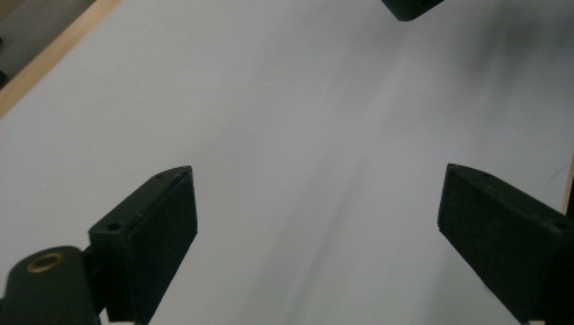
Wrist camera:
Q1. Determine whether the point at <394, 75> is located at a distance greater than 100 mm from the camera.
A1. yes

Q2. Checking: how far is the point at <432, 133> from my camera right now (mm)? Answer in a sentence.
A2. From the lens, the point at <432, 133> is about 210 mm away.

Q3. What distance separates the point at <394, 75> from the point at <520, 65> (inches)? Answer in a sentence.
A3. From the point at <394, 75> to the point at <520, 65> it is 3.6 in.

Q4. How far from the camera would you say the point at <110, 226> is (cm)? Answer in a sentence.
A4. The point at <110, 226> is at a depth of 6.6 cm.

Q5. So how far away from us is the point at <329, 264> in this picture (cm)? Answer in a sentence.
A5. Measured from the camera, the point at <329, 264> is 18.5 cm away.

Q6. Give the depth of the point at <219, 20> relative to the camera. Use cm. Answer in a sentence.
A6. From the viewpoint of this photo, the point at <219, 20> is 31.9 cm away.

